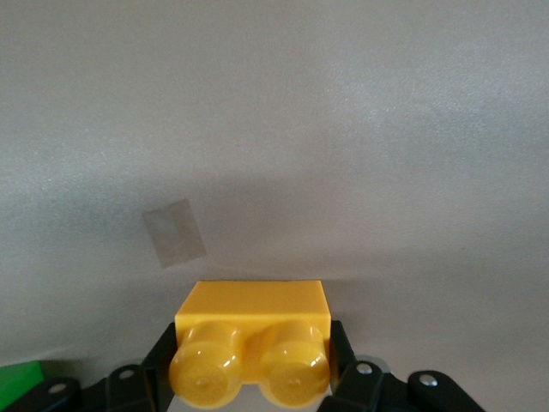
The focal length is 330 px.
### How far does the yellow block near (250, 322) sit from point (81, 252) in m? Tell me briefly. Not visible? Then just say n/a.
A straight line from point (81, 252) to the yellow block near (250, 322) would be 0.097 meters long.

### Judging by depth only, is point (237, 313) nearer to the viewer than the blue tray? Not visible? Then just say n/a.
n/a

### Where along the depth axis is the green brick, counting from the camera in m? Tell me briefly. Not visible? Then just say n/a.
The green brick has a depth from the camera of 0.163 meters.

